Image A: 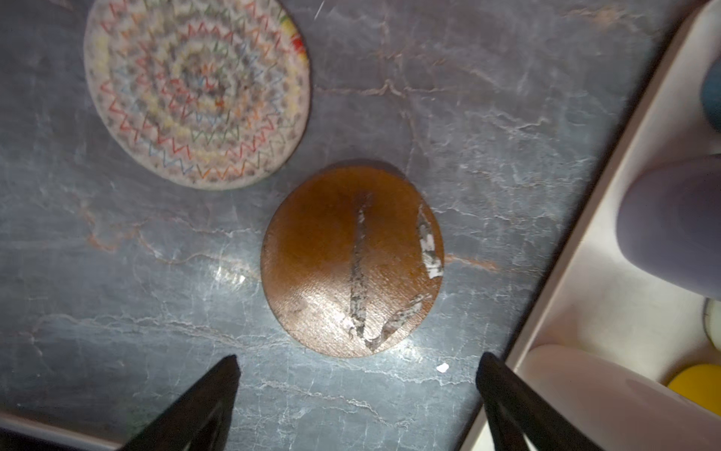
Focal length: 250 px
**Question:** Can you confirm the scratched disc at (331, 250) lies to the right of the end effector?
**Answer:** no

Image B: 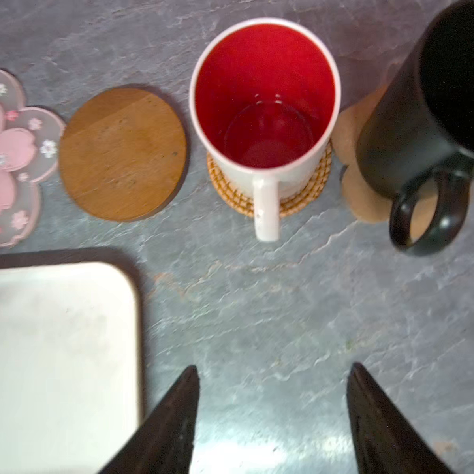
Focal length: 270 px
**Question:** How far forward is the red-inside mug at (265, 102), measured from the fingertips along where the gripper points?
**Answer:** ~7.2 inches

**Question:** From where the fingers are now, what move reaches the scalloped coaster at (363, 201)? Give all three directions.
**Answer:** right by 3.1 inches, then up by 0.4 inches, then forward by 5.9 inches

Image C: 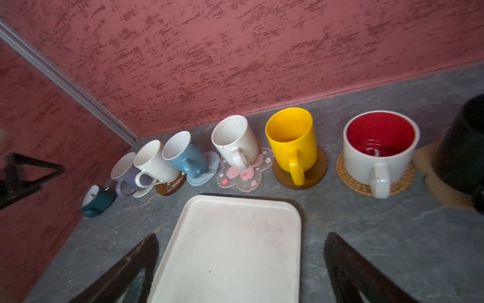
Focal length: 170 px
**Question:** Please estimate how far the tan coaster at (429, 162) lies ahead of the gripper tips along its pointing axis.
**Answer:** ~6.6 inches

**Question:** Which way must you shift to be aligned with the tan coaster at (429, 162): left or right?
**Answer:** right

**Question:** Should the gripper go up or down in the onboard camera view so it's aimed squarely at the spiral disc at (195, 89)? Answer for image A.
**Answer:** up

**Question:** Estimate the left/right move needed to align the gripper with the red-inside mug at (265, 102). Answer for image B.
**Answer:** left by 0.2 inches

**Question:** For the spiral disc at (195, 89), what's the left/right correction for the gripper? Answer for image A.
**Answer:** left by 3.3 inches

